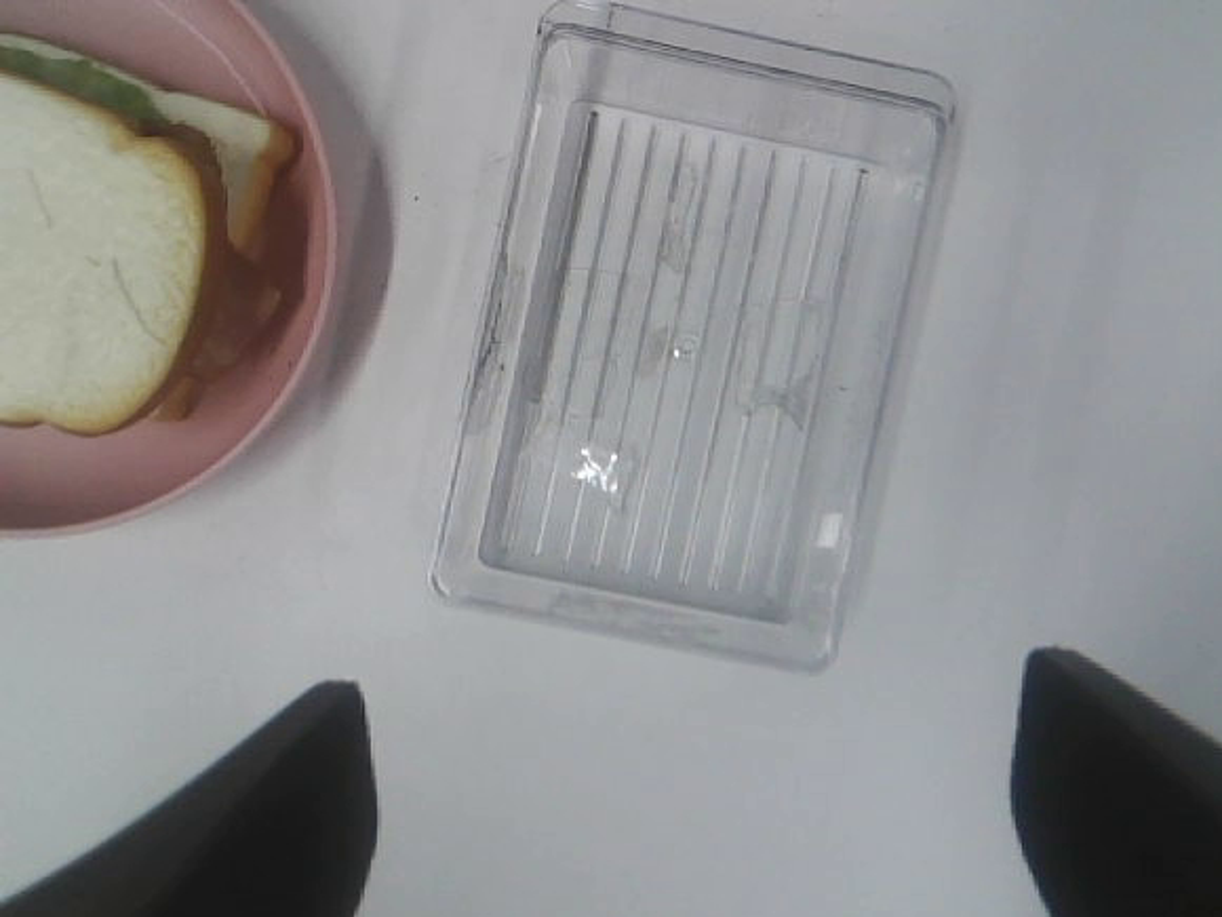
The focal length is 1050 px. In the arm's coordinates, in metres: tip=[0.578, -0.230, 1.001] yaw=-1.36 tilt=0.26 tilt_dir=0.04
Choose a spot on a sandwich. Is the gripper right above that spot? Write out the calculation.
Sandwich: at (95, 254)
Where the gripper would land: (624, 474)
Gap right in the picture ≈ -0.159 m
Gap up in the picture ≈ 0.072 m
Picture right, in the arm's axes = (cos(yaw), sin(yaw)) = (cos(-1.36), sin(-1.36)) = (0.209, -0.978)
Picture up, in the arm's axes = (-sin(yaw), cos(yaw)) = (0.978, 0.209)
Move = gap right · picture right + gap up · picture up = -0.159 · (0.209, -0.978) + 0.072 · (0.978, 0.209) = (0.037, 0.171) m
Target = tip + move = (0.578, -0.230) + (0.037, 0.171) = (0.615, -0.059) m
Distance to move = √(0.037² + 0.171²) = 0.175 m
Lined up (within 0.02 m)? 0.175 ≥ 0.02, so no
